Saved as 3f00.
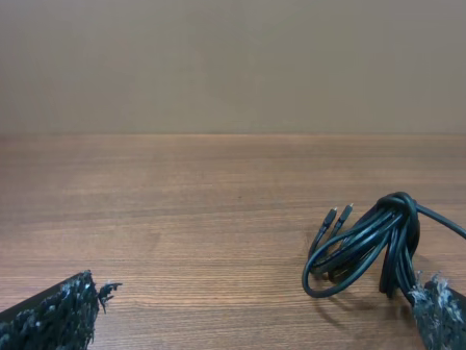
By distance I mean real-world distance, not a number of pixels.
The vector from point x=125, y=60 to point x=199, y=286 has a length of 0.418m.
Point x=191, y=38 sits 0.552m from the camera.
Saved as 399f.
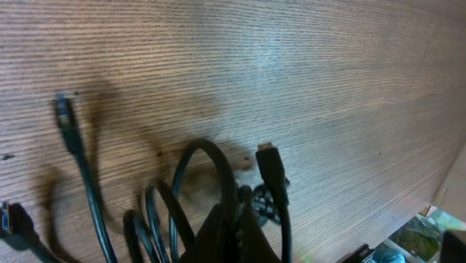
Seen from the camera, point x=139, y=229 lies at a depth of 0.164m.
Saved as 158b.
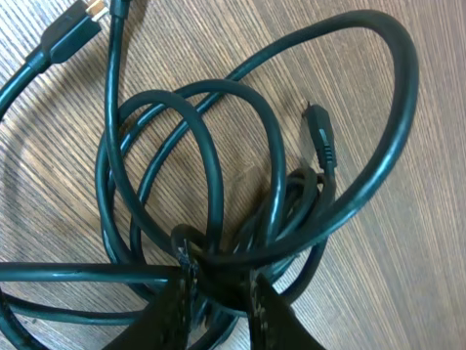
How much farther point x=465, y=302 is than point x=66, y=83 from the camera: 0.221m.
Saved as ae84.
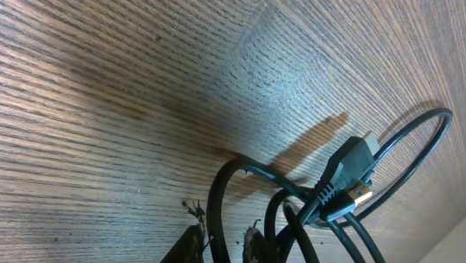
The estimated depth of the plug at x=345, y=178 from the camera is 0.154m.
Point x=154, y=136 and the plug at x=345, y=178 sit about 0.106m from each other.
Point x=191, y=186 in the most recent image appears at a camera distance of 0.129m.
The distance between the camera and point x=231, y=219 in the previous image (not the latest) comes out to 0.199m.
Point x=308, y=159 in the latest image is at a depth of 0.171m.
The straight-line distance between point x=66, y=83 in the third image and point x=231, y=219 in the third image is 0.117m.
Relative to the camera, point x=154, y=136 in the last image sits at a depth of 0.105m.
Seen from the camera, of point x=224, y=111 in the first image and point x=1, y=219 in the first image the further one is point x=224, y=111 in the first image.
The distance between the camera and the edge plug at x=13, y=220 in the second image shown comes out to 0.120m.
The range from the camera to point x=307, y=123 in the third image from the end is 0.225m.
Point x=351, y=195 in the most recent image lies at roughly 0.154m from the camera.
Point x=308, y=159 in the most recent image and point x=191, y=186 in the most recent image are 0.077m apart.
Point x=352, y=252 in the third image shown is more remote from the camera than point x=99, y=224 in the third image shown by 0.091m.
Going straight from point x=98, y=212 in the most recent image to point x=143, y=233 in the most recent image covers 0.028m.
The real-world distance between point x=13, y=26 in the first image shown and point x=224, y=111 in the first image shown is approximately 0.352m.
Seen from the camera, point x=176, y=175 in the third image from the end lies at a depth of 0.166m.
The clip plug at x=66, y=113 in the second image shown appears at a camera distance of 0.117m.
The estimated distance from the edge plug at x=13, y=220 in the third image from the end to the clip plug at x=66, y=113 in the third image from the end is 0.062m.
